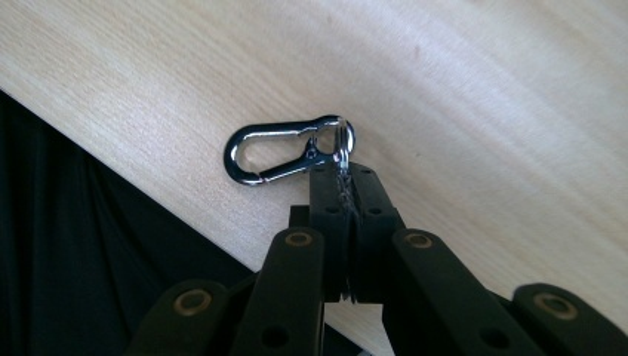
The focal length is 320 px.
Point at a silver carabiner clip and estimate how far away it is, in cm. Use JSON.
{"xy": [294, 129], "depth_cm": 12.0}
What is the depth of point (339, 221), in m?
0.079
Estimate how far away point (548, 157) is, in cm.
12.1
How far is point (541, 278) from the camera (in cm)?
12.3
